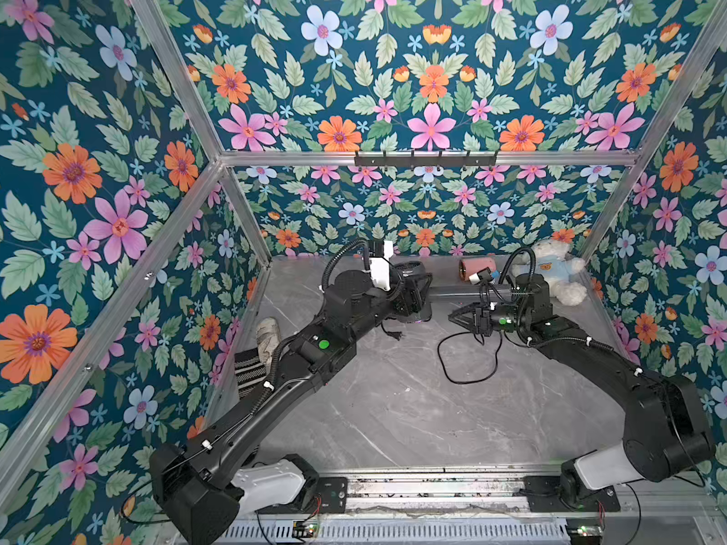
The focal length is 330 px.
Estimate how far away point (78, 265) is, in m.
0.577
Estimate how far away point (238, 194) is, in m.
1.030
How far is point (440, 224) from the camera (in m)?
1.156
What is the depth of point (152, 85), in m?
0.733
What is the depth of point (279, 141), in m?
0.920
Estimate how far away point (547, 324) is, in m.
0.660
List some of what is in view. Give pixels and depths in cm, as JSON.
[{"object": "black hook rail", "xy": [413, 161], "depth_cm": 93.4}, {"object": "rolled beige cloth bundle", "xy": [267, 331], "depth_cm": 99.1}, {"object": "black white striped sock", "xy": [243, 365], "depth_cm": 95.0}]
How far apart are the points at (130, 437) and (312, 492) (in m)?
0.392
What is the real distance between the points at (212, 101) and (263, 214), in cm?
35.6
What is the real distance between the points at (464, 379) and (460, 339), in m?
0.135
